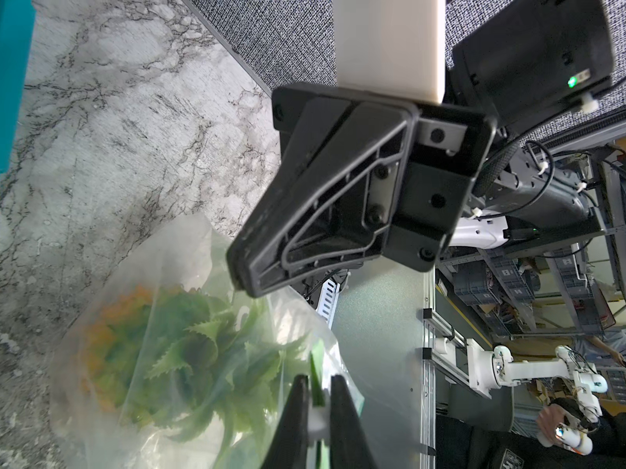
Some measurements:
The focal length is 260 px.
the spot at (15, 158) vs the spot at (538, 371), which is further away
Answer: spot at (538, 371)
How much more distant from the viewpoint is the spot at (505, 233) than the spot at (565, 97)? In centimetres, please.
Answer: 24.0
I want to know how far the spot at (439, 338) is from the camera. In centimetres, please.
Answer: 81.3
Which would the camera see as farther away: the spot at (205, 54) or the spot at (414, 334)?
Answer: spot at (414, 334)
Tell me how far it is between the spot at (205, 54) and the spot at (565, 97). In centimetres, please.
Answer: 48.8
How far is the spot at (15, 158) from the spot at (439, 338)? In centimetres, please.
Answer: 95.9
